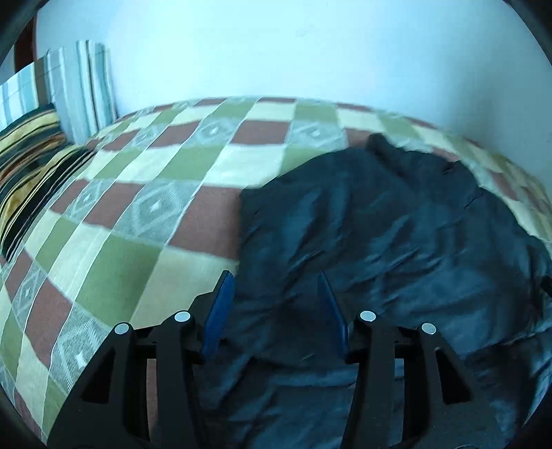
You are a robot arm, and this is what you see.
The distance from the crumpled dark navy garment @ 397,225 to the surface at 275,393 is 18.1 cm.
The nearer to the camera, of the surface at 131,105 and the surface at 347,113, is the surface at 347,113.
The distance of the checked bedspread @ 138,214 from the surface at 220,206 is about 12.2 cm.
Out of the checked bedspread @ 138,214 and the crumpled dark navy garment @ 397,225, the one further from the camera is the checked bedspread.
